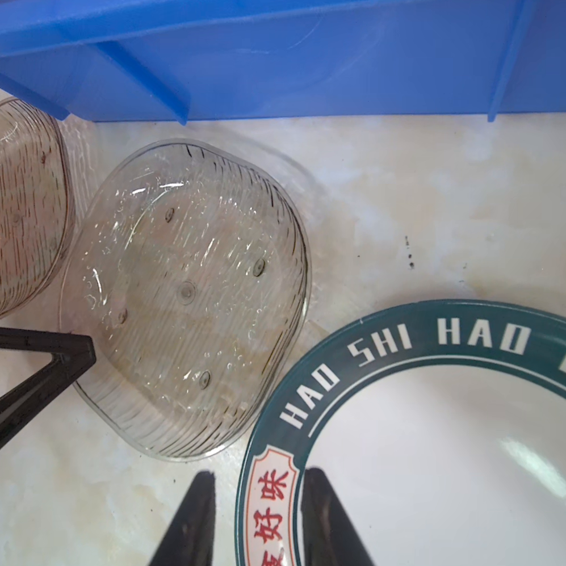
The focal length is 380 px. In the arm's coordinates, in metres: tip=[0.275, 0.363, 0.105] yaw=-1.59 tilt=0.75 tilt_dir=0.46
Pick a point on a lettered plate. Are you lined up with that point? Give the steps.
Lettered plate: at (502, 508)
Spot straight below the gripper: (325, 430)
Gap right in the picture: about 0.065 m
Gap up in the picture: about -0.023 m
Picture right, in the arm's axes = (cos(yaw), sin(yaw)) = (cos(-1.59), sin(-1.59)) = (-0.019, -1.000)
Picture up, in the arm's axes = (-sin(yaw), cos(yaw)) = (1.000, -0.019)
Move = gap right * picture right + gap up * picture up = 0.065 * (-0.019, -1.000) + (-0.023) * (1.000, -0.019) = (-0.024, -0.065) m
Target = tip + move = (0.275, 0.363) + (-0.024, -0.065) = (0.251, 0.298) m
Length of the move = sqrt((-0.024)^2 + (-0.065)^2) = 0.069 m
Lined up (within 0.02 m)? 0.069 >= 0.02, so no
